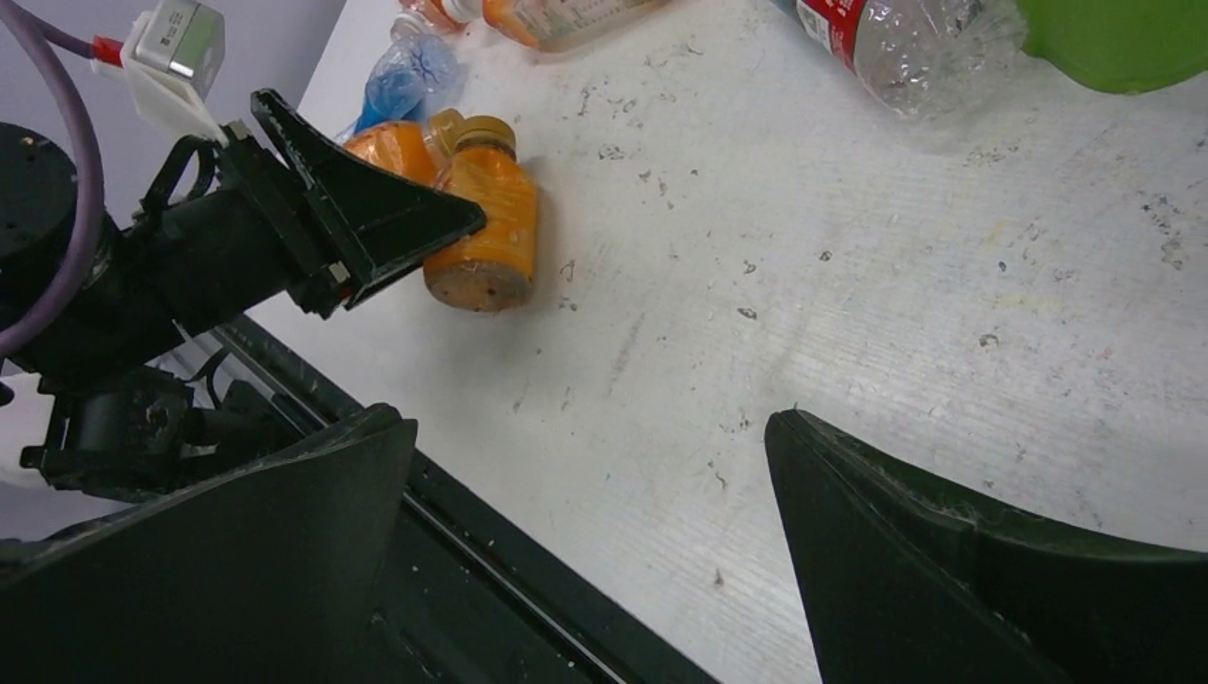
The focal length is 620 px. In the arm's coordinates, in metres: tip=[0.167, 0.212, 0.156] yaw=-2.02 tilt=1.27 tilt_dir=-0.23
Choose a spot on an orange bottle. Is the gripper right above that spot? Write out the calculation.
Orange bottle: at (480, 271)
Going straight down, the gripper lands at: (796, 475)
Error right in the image: about -0.153 m
Error up in the image: about 0.120 m
Image right, in the arm's axes = (cos(yaw), sin(yaw)) = (cos(-2.02), sin(-2.02)) = (-0.434, -0.901)
Image up, in the arm's axes = (-sin(yaw), cos(yaw)) = (0.901, -0.434)
Move = error right * image right + error up * image up = -0.153 * (-0.434, -0.901) + 0.120 * (0.901, -0.434) = (0.175, 0.086) m
Goal = tip + move = (0.167, 0.212) + (0.175, 0.086) = (0.342, 0.298) m
Distance to move = sqrt(0.175^2 + 0.086^2) = 0.195 m
Lined up (within 0.02 m)? 0.195 >= 0.02, so no
